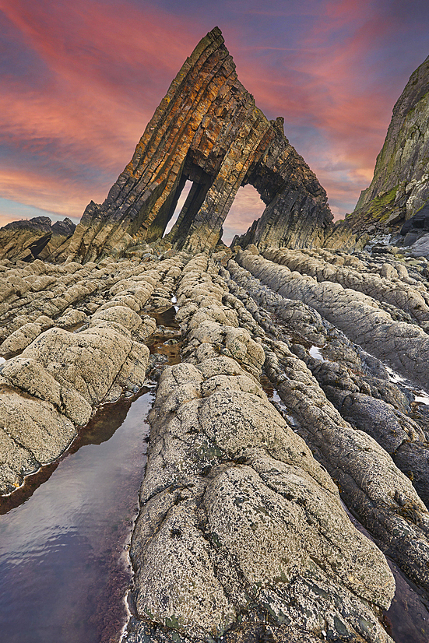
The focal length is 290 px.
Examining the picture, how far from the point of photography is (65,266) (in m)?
41.6

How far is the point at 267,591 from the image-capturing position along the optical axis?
608 cm

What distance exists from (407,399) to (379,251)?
4614cm

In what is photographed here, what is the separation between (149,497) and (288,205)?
2997 inches

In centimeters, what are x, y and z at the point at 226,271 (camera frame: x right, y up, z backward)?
(199, 896, -4891)

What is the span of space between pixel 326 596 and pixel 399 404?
1146 centimetres

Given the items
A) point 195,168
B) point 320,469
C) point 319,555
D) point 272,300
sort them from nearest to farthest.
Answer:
1. point 319,555
2. point 320,469
3. point 272,300
4. point 195,168

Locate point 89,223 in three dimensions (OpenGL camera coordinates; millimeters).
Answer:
(-26357, 20802, -57643)

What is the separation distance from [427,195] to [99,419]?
8418 centimetres

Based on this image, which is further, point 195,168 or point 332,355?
point 195,168

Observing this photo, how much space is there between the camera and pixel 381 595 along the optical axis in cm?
707

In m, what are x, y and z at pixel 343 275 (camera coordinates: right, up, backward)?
(14.44, 5.47, -32.77)

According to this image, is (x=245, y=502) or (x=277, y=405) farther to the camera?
(x=277, y=405)

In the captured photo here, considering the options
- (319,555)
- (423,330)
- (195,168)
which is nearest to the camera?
(319,555)

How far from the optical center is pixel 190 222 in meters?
75.7

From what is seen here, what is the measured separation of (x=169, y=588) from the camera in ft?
19.8

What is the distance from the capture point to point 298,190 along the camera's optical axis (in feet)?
241

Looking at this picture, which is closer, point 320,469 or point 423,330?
point 320,469

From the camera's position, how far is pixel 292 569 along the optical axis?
6.42m

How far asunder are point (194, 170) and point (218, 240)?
1895 cm

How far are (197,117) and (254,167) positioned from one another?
1768 cm

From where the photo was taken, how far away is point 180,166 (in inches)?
2375

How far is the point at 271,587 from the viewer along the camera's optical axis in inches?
242
